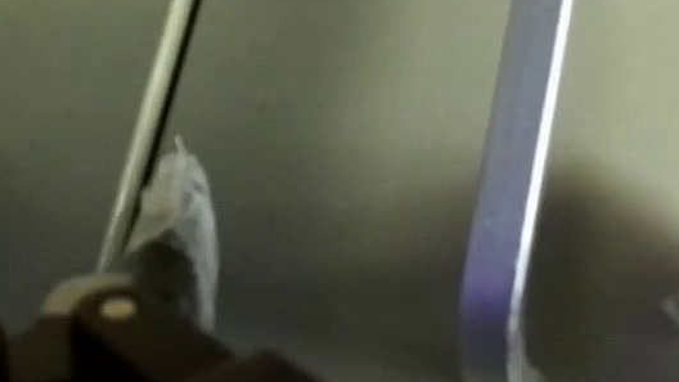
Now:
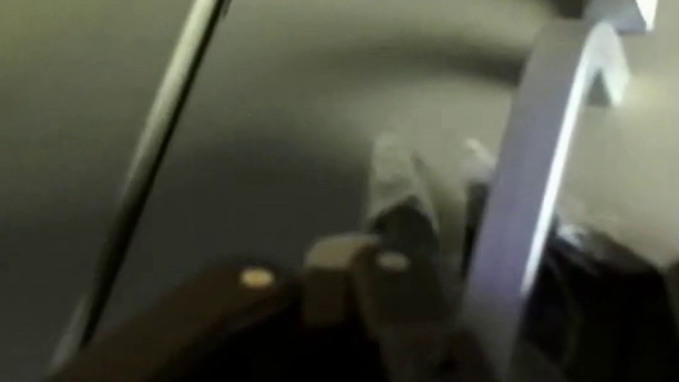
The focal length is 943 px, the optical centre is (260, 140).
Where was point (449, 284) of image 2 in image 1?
on the gripper
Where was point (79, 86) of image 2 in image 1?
[94, 2]
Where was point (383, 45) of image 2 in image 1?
out of view
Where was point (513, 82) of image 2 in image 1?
out of view
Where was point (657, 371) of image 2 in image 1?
on the gripper
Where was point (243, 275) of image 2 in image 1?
on the gripper
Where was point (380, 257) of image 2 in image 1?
on the gripper
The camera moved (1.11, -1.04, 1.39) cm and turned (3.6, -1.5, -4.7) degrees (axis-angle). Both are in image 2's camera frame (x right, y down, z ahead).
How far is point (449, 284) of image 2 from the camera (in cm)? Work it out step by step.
Same point in image 1: it moves with the camera, so can't triangulate
Estimated depth ≈ 12.3 cm
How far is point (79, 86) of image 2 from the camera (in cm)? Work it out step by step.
Same point in image 1: (94, 2)
Lens distortion: small
With the camera's turn undone = (94, 2) rotated by (-3.6, 1.5, 4.7) degrees = (130, 50)
Parallax in x = 130 - 79 = 51 px
Pixels from centre = 130 - 260 = -130 px
Depth = (focal length · move right - pixels from centre · move ahead) / parallax = (943 · 1.11 - (-130) · 1.39) / 51 = (1046.73 - (-180.7)) / 51 = 1227.43 / 51 = 24.1 cm
